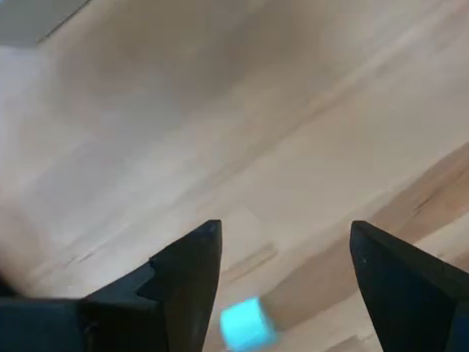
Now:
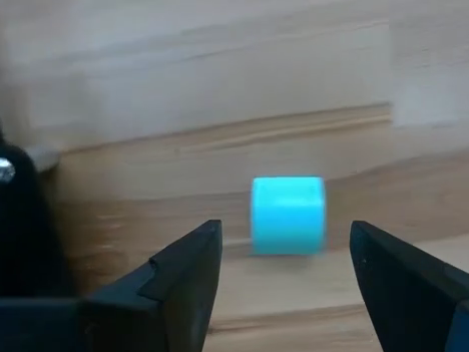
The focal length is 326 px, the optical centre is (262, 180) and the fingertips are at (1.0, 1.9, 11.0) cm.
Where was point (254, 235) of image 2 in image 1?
[228, 348]
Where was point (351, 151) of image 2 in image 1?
[266, 276]
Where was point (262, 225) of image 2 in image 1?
[232, 340]
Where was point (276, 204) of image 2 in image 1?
[236, 324]
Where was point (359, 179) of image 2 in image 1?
[280, 287]
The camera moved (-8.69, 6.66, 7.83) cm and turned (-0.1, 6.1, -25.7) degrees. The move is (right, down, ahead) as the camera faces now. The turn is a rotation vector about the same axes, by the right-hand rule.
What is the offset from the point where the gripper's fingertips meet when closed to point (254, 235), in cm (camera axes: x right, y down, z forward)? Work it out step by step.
Match in image 1: (228, 348)
Lens distortion: small
With the camera's turn undone = (228, 348) rotated by (0.1, -6.1, 25.7) degrees = (122, 312)
Disparity in x = 122 − 254 = -132 px
Pixels from centre = 122 − 262 = -140 px
Depth = (focal length × move right − pixels from centre × move ahead) ÷ disparity = (326 × (-8.69) − (-140) × 7.83) ÷ (-132) = (-2832.94 − (-1096.2)) ÷ (-132) = -1736.74 ÷ (-132) = 13.2 cm
Right of the camera = (x − centre x) × depth ÷ focal length = (254 − 262) × 13.2 ÷ 326 = -0.3 cm
Down from the camera = (y − centre y) × depth ÷ focal length = (235 − 180) × 13.2 ÷ 326 = 2.2 cm
From the fingertips = (right, down, depth) − fingertips = (-0.3, 2.2, 13.2) − (1.0, 1.9, 11.0) = (-1.3, 0.3, 2.2) cm
If I closed now, would that point be between the fingertips? no
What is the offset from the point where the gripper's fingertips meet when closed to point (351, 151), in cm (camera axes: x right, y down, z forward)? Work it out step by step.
Match in image 1: (266, 276)
Lens distortion: small
With the camera's turn undone = (266, 276) rotated by (0.1, -6.1, 25.7) degrees = (190, 261)
Disparity in x = 190 − 351 = -161 px
Pixels from centre = 190 − 262 = -72 px
Depth = (focal length × move right − pixels from centre × move ahead) ÷ disparity = (326 × (-8.69) − (-72) × 7.83) ÷ (-161) = (-2832.94 − (-563.76)) ÷ (-161) = -2269.18 ÷ (-161) = 14.1 cm
Right of the camera = (x − centre x) × depth ÷ focal length = (351 − 262) × 14.1 ÷ 326 = 3.8 cm
Down from the camera = (y − centre y) × depth ÷ focal length = (151 − 180) × 14.1 ÷ 326 = -1.3 cm
From the fingertips = (right, down, depth) − fingertips = (3.8, -1.3, 14.1) − (1.0, 1.9, 11.0) = (2.8, -3.2, 3.1) cm
If I closed now, would that point be between the fingertips? no
